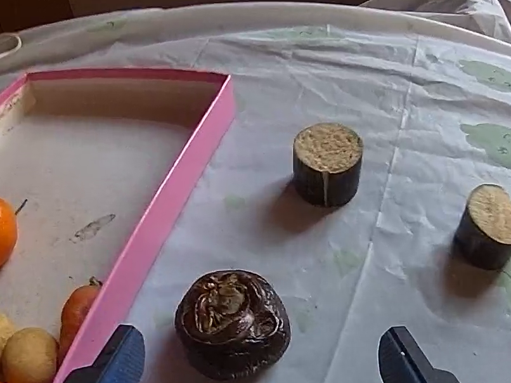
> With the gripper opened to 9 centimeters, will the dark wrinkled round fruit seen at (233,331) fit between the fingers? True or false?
true
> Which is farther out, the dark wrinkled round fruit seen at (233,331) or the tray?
The tray lies farther out.
